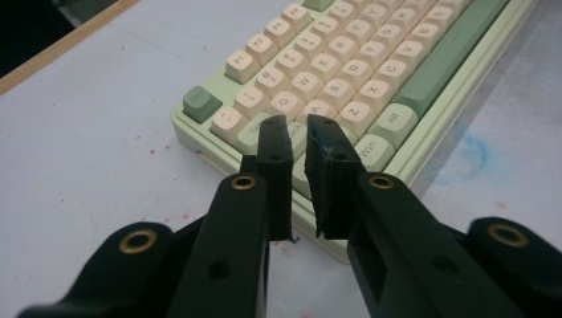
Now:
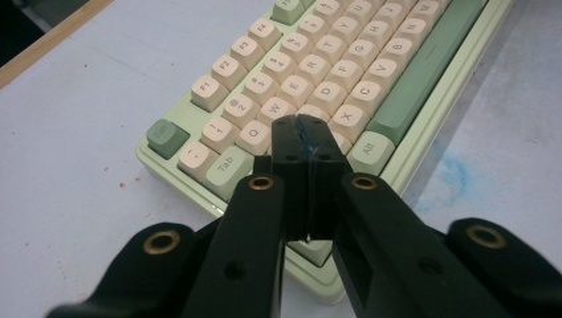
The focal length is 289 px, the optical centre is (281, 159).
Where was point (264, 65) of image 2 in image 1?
[296, 44]
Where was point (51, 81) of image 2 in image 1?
[90, 61]
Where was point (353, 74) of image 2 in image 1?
[380, 54]
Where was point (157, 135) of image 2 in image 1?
[193, 100]
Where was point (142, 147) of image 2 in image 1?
[177, 112]
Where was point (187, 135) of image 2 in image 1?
[220, 103]
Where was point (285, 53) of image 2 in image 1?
[316, 34]
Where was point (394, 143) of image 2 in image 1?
[418, 115]
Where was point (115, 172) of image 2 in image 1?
[147, 141]
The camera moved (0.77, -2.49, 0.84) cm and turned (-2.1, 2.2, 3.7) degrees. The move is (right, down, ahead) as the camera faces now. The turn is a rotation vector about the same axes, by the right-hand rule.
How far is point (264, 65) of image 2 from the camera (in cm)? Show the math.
In image 1: (296, 44)
Lens distortion: small
Corrected for the turn = (296, 44) rotated by (2.1, -2.2, -3.7) degrees = (277, 31)
Parallax in y = 31 - 65 = -34 px
Pixels from centre = 31 - 159 = -128 px
Depth = (focal length · move down - pixels from centre · move ahead) / parallax = (289 · (-2.49) - (-128) · 0.84) / (-34) = (-719.61 - (-107.52)) / (-34) = -612.09 / (-34) = 18.0 cm
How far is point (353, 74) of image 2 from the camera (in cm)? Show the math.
In image 1: (380, 54)
Lens distortion: small
Corrected for the turn = (380, 54) rotated by (2.1, -2.2, -3.7) degrees = (362, 37)
Parallax in y = 37 - 74 = -37 px
Pixels from centre = 37 - 159 = -122 px
Depth = (focal length · move down - pixels from centre · move ahead) / parallax = (289 · (-2.49) - (-122) · 0.84) / (-37) = (-719.61 - (-102.48)) / (-37) = -617.13 / (-37) = 16.7 cm
